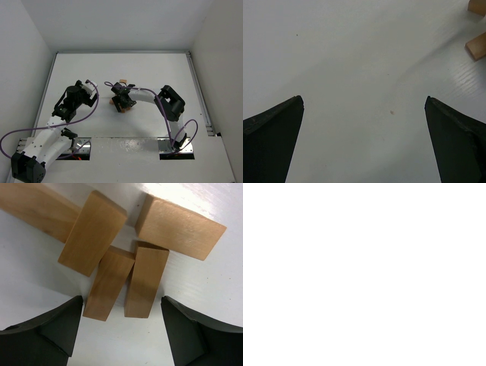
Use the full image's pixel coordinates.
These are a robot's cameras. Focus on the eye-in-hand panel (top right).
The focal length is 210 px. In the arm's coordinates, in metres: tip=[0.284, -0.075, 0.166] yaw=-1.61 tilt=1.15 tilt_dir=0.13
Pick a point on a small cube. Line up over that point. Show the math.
Small cube: at (483, 0)
Going straight down, the gripper lands at: (408, 115)
Error right in the picture ~ 0.108 m
Error up in the picture ~ 0.135 m
Picture right, in the arm's axes = (cos(yaw), sin(yaw)) = (cos(-1.61), sin(-1.61)) = (-0.039, -0.999)
Picture up, in the arm's axes = (-sin(yaw), cos(yaw)) = (0.999, -0.039)
Move = error right * picture right + error up * picture up = 0.108 * (-0.039, -0.999) + 0.135 * (0.999, -0.039) = (0.131, -0.113) m
Target = tip + move = (0.284, -0.075) + (0.131, -0.113) = (0.415, -0.188) m
Distance to move = sqrt(0.131**2 + (-0.113)**2) = 0.173 m
Lined up before the move (within 0.02 m)? 0.173 >= 0.02, so no
